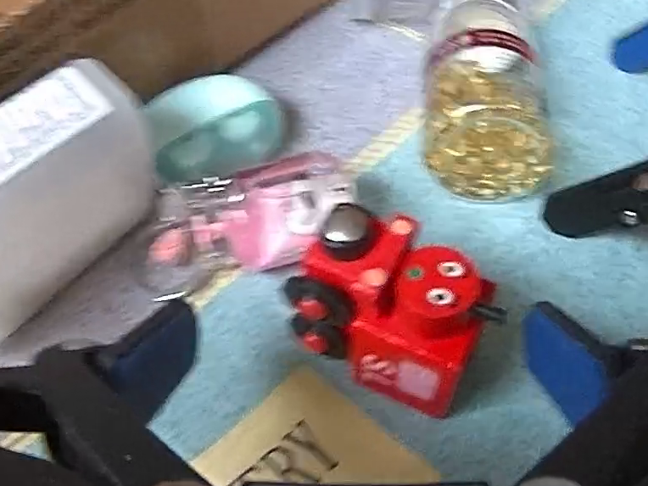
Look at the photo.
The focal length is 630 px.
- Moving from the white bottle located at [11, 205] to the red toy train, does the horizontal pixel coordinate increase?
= yes
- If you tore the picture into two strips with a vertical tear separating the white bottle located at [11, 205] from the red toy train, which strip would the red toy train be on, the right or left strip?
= right
